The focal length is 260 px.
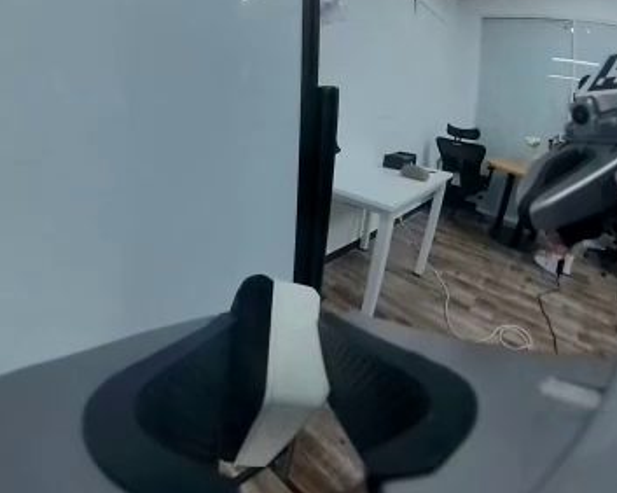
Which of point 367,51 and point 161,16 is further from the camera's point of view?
point 367,51

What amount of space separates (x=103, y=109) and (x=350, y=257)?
204.7 centimetres

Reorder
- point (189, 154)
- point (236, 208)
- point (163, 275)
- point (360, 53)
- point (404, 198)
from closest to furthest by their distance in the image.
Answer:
point (189, 154)
point (163, 275)
point (236, 208)
point (404, 198)
point (360, 53)

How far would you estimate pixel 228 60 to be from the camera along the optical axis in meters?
0.144

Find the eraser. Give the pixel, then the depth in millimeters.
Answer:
(294, 378), 109 millimeters

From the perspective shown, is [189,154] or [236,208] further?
[236,208]

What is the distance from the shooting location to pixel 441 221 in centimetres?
281.8

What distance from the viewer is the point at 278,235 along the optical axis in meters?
0.258

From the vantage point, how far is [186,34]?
0.116 m

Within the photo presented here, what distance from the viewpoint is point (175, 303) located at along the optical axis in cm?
20.3

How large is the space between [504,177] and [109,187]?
3470 millimetres

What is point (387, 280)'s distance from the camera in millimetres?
1873

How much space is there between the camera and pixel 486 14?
2.146m

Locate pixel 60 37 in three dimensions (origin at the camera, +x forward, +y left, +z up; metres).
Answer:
(0.070, 0.125, 0.101)

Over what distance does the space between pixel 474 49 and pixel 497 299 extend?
2904 mm

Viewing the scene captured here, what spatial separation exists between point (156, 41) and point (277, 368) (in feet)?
0.604

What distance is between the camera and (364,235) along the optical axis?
2197 mm

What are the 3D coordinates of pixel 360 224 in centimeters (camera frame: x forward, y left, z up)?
(215.6, -42.7, 17.0)
